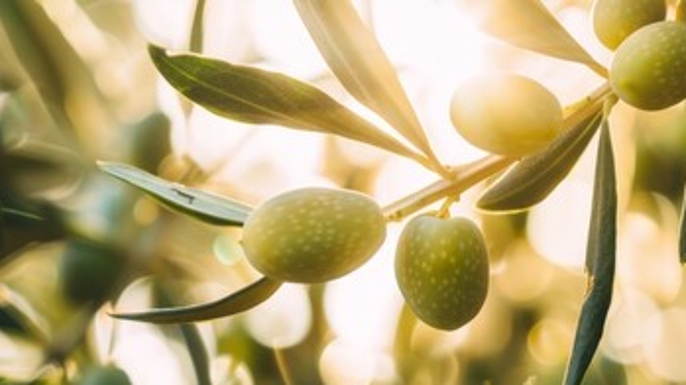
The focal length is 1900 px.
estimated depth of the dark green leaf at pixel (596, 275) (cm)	29.3
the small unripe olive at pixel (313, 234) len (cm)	2.2
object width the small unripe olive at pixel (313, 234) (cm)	1.5
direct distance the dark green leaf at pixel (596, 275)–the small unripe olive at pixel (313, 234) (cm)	4.5
